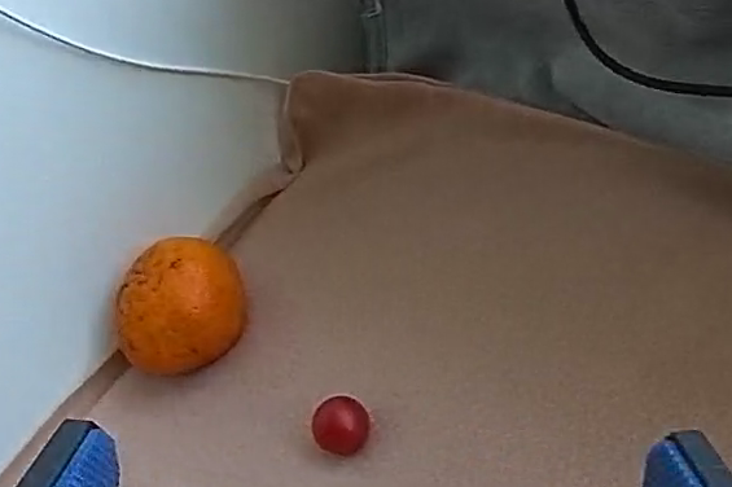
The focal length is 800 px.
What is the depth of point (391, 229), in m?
0.41
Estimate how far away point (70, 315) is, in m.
0.41
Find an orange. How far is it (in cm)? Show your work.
Pixel: (178, 298)
Edge pixels: (181, 237), (181, 373)
Span in pixels = 373 - 237 = 136 px
Physical span: about 6.8 cm
Distance = focal length * physical span / span in pixels = 800 * 6.8 / 136 = 40.0 cm
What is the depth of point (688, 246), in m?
0.32
